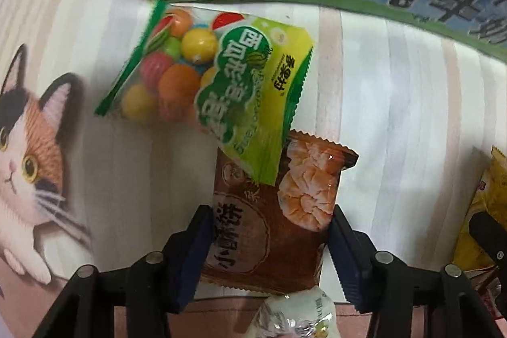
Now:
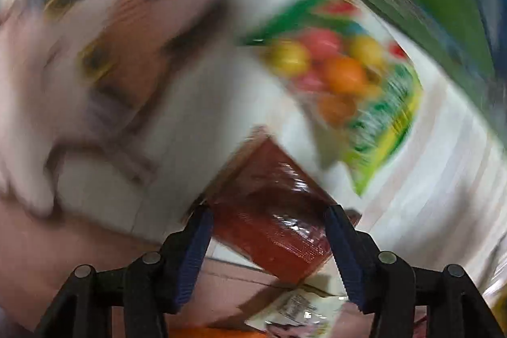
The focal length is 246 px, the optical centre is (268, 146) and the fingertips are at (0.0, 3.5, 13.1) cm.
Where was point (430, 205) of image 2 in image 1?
[393, 158]
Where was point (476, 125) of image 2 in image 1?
[413, 37]
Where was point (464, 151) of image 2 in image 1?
[408, 74]
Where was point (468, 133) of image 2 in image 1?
[405, 52]
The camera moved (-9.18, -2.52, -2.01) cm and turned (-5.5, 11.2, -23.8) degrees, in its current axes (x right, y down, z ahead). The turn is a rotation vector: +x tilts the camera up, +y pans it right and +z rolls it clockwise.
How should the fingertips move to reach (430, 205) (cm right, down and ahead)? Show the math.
Same point in image 1: (393, 158)
Lens distortion: too large to triangulate
Estimated depth ≈ 16.0 cm
Right of the camera ≈ 12.8 cm
Down from the camera ≈ 4.7 cm
From the fingertips = (right, down, depth) - fingertips = (12.8, 4.7, 16.0) - (0.0, 3.5, 13.1) = (12.8, 1.2, 2.9) cm
Between the fingers? no
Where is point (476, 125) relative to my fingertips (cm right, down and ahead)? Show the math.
Same point in image 1: (413, 37)
Lens distortion: too large to triangulate
Estimated depth ≈ 16.0 cm
Right of the camera ≈ 18.5 cm
Down from the camera ≈ -1.8 cm
From the fingertips = (right, down, depth) - fingertips = (18.5, -1.8, 16.0) - (0.0, 3.5, 13.1) = (18.5, -5.3, 2.9) cm
Between the fingers? no
